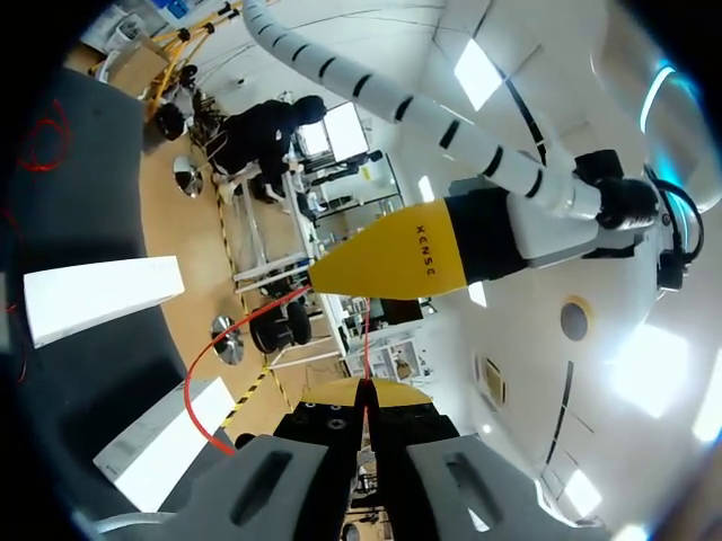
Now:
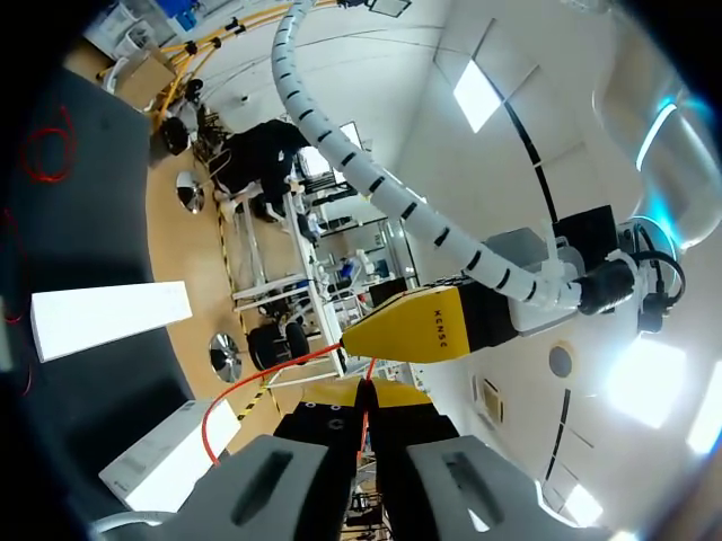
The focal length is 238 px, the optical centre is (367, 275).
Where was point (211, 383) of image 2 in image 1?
[212, 365]
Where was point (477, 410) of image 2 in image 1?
[480, 390]
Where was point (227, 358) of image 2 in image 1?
[229, 341]
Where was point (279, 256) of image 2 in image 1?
[280, 237]
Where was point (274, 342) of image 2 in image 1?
[276, 322]
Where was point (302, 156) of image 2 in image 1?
[301, 135]
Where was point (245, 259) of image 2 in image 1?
[245, 241]
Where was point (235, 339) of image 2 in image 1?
[236, 321]
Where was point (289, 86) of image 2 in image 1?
[259, 22]
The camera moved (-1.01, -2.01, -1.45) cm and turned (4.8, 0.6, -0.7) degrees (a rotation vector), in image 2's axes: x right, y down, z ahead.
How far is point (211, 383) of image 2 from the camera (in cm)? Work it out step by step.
In image 1: (212, 365)
Lens distortion: too large to triangulate
Depth by eye ~ 118.2 cm
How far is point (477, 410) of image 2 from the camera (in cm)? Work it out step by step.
In image 1: (480, 390)
Lens distortion: too large to triangulate
Depth by eye ~ 386.9 cm
